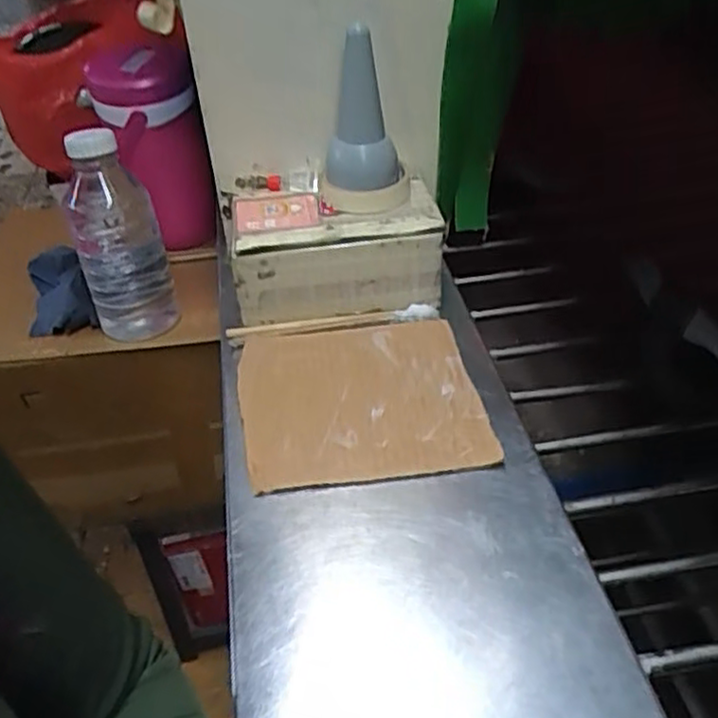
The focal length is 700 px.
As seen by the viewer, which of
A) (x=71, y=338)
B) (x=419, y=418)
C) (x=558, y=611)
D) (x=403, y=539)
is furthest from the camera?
(x=71, y=338)

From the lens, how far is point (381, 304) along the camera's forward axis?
65.8 centimetres

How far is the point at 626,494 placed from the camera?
21.92 inches

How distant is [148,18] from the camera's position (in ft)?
2.009

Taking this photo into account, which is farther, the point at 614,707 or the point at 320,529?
the point at 320,529

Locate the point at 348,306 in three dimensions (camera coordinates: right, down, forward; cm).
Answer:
(-1.0, -4.9, 65.4)

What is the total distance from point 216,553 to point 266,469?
61.9cm

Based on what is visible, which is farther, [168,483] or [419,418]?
[168,483]

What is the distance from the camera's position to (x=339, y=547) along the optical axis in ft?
1.563

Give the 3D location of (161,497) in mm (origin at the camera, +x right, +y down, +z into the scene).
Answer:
(-264, 185, 940)

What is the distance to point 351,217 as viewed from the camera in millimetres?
633

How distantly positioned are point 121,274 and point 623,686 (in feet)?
2.103

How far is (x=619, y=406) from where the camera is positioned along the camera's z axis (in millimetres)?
686

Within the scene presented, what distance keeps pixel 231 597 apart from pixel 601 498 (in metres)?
0.295

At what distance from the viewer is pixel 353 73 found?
594 mm

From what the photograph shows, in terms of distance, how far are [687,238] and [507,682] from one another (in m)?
0.660

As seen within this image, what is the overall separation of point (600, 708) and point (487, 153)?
53.3 centimetres

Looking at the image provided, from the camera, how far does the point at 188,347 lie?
0.758m

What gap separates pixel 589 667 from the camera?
1.346 ft

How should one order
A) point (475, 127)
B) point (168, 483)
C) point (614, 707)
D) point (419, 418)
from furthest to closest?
1. point (168, 483)
2. point (475, 127)
3. point (419, 418)
4. point (614, 707)

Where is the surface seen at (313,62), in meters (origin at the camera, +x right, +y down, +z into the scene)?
(-0.039, -0.253, 0.602)

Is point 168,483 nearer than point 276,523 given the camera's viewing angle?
No

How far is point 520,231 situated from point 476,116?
0.240m
